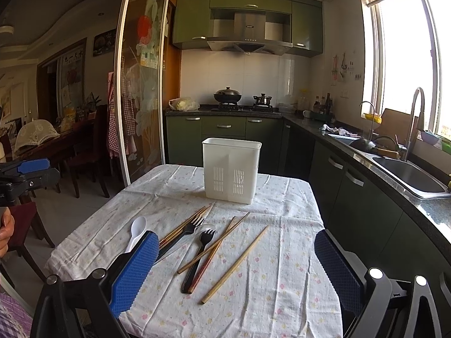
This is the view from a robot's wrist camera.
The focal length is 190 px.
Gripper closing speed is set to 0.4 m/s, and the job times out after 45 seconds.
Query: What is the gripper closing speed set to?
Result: The gripper closing speed is set to 0.4 m/s.
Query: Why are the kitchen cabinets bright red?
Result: The kitchen cabinets are not bright red; they are dark green.
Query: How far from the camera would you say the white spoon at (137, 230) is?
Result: 38.2 cm.
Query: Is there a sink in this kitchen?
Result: Yes, there is.
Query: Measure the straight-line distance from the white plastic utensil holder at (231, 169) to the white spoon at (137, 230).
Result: 27.1 cm.
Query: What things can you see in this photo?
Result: There is a table with a cloth, a container, chopsticks, forks, a spoon, kitchen cabinets, a stove with pots, a sink and a window.
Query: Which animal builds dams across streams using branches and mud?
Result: The beaver.
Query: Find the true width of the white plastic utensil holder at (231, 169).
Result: 13.9 cm.
